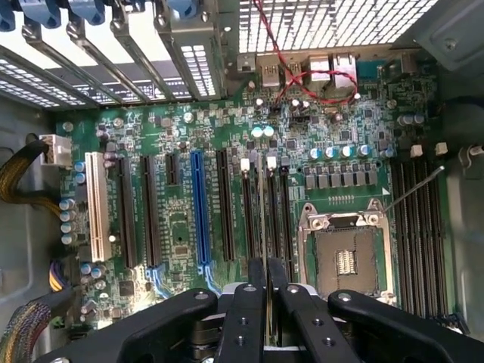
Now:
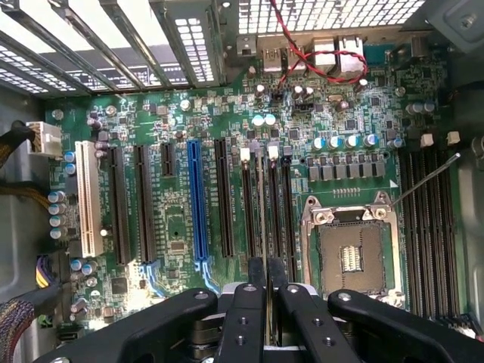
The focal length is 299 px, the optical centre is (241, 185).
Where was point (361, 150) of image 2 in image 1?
[354, 159]
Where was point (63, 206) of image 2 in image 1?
[73, 213]
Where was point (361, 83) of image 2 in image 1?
[354, 97]
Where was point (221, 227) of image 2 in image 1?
[222, 232]
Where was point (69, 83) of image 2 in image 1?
[80, 98]
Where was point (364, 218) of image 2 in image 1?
[358, 223]
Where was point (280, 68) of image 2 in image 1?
[278, 83]
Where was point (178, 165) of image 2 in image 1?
[182, 175]
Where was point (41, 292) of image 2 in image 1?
[56, 295]
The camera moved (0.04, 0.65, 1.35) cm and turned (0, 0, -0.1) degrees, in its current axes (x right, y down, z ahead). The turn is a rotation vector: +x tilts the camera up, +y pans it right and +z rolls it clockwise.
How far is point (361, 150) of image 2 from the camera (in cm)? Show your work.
Same point in image 1: (354, 159)
Lens distortion: small
With the camera's turn undone = (354, 159) rotated by (0, 0, 0.1) degrees = (354, 159)
Parallax in y = 159 - 150 = 9 px, too small to triangulate
Depth by eye ≈ 23.5 cm
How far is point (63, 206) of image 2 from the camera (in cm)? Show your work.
Same point in image 1: (73, 213)
Lens distortion: small
With the camera's turn undone = (73, 213) rotated by (0, 0, 0.1) degrees = (73, 213)
Parallax in x = 73 - 63 = 10 px
Pixels from centre = 73 - 241 = -168 px
Depth = (focal length * move right - pixels from centre * move ahead) / parallax = (299 * 0.04 - (-168) * 1.35) / 10 = (11.96 - (-226.8)) / 10 = 238.76 / 10 = 23.9 cm
